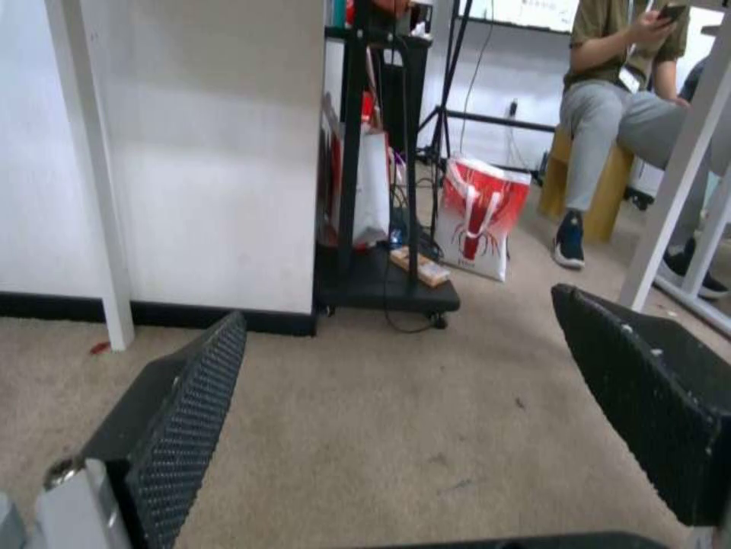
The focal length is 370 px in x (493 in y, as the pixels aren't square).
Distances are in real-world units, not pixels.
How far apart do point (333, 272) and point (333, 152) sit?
0.883 ft

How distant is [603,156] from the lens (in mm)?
1559

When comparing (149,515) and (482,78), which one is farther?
(482,78)

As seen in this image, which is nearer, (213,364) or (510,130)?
(213,364)

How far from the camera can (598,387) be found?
0.316ft

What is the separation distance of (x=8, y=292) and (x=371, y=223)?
2.922 ft

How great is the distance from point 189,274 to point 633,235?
2305 millimetres

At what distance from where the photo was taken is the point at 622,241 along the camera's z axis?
198.9 centimetres

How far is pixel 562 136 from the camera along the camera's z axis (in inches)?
78.53

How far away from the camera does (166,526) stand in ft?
0.250

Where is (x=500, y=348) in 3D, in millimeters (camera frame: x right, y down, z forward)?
(370, 143, 1033)

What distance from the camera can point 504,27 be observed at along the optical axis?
2620 millimetres

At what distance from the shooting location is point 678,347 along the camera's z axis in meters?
0.081

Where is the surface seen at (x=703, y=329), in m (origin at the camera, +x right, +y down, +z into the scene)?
(1.174, 0.128, 1.290)

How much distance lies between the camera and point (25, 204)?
2.573ft

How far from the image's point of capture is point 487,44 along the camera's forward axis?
2.652 meters

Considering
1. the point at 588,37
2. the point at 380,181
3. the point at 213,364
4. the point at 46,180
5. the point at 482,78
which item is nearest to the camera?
the point at 213,364

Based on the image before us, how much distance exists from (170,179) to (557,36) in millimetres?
2852

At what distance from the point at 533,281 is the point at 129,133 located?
1327 mm

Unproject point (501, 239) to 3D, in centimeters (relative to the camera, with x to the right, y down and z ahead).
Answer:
(47.3, -11.0, 131.2)

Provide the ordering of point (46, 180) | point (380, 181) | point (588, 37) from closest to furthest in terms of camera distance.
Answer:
point (46, 180)
point (380, 181)
point (588, 37)

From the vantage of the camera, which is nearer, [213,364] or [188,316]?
[213,364]

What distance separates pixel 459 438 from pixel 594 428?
331mm
